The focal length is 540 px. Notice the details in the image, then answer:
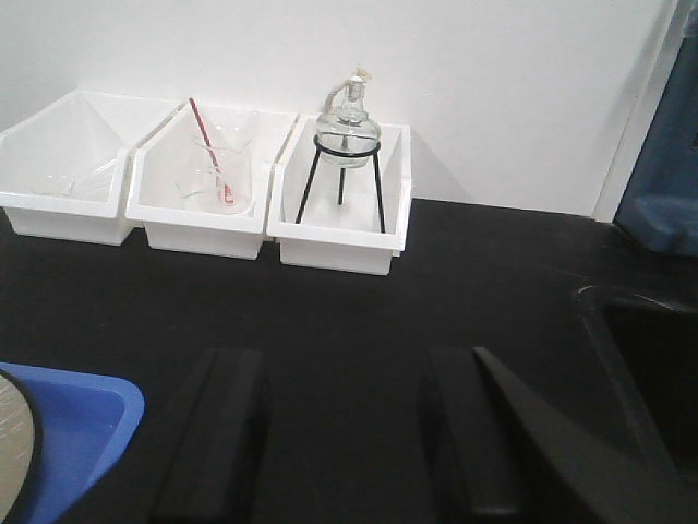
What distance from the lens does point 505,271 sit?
669 mm

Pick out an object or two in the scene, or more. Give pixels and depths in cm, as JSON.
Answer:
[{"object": "red rod", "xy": [213, 164], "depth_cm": 74.1}, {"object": "disk", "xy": [9, 448], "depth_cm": 37.1}, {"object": "black tripod", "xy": [378, 190], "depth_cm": 65.4}]

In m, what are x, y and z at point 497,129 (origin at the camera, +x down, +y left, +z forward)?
(-0.161, -0.206, 0.752)

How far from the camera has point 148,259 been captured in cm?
63.6

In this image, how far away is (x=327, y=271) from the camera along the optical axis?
2.107 ft

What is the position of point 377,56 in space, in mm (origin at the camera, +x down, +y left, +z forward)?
(-248, -37, 711)

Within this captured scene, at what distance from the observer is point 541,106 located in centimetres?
73.1

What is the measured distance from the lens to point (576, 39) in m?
0.684

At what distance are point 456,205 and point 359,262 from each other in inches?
9.51

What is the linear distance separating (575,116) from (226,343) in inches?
21.43

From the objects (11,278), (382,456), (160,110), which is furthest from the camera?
(160,110)

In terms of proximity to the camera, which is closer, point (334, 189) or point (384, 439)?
point (384, 439)

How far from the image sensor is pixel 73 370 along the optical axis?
0.483 metres

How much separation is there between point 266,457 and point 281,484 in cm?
2.6

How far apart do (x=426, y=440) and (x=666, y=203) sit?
0.763 m

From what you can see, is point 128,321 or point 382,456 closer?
point 382,456

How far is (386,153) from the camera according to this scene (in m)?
0.754

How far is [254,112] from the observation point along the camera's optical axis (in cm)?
75.6
